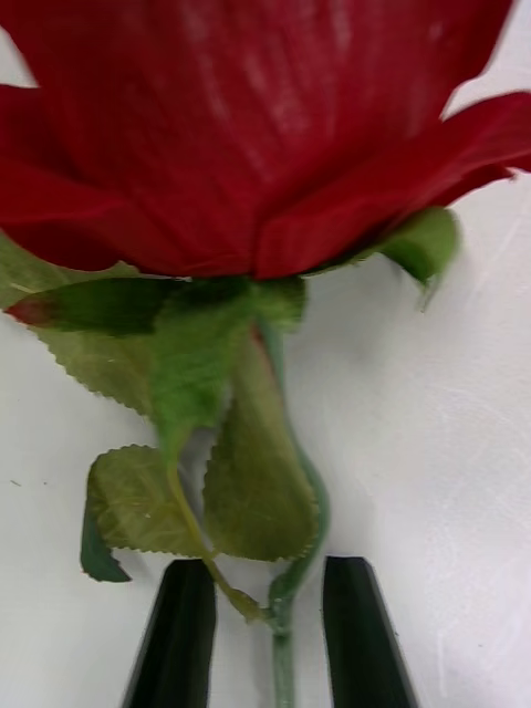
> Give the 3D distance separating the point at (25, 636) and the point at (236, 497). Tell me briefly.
3.4 in
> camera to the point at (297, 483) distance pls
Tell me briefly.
The depth is 3.8 in.
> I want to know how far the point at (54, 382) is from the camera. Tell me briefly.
That's 4.5 in.
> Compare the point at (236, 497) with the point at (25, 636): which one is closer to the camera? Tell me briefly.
That would be the point at (236, 497).
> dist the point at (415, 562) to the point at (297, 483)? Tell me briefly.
~1.4 in
